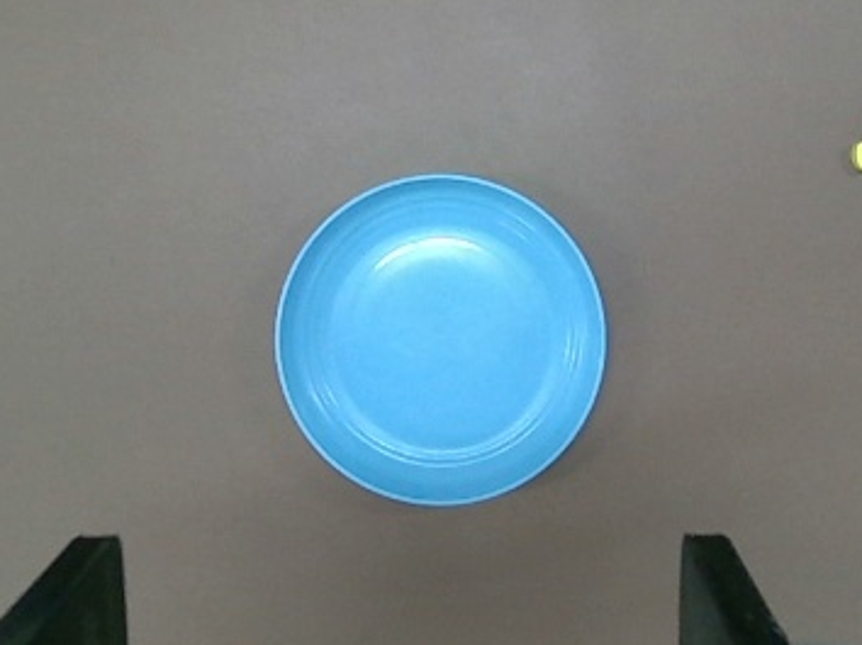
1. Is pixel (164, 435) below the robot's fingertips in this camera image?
No.
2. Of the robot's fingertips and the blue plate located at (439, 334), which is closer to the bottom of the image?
The robot's fingertips.
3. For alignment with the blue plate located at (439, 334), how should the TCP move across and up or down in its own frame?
0.6 centimetres left, 5.8 centimetres down.
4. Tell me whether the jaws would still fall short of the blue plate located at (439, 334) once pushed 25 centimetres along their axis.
Yes.
